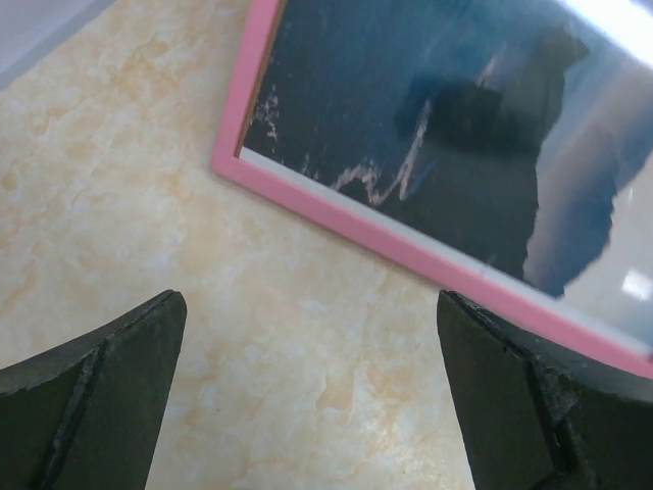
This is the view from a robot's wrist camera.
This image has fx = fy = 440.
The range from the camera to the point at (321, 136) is 369 millimeters.
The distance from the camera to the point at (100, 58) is 463 millimeters.
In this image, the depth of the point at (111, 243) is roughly 403 millimeters.
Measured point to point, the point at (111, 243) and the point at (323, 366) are 227 millimeters apart.
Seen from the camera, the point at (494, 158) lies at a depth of 329 millimeters.
